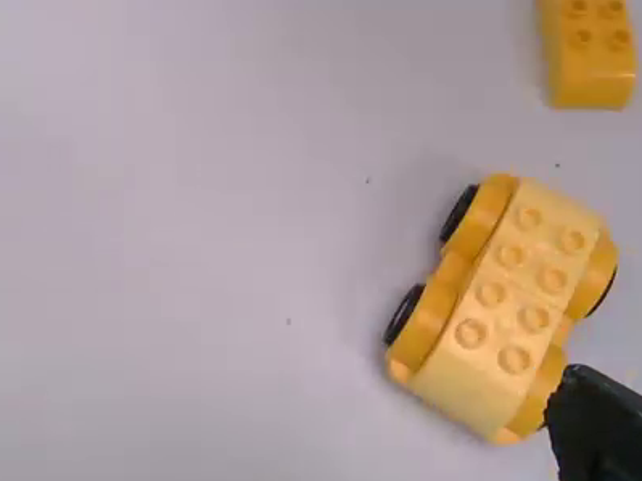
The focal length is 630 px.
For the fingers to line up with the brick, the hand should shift 15 cm right.
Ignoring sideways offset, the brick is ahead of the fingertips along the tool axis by 20 cm.
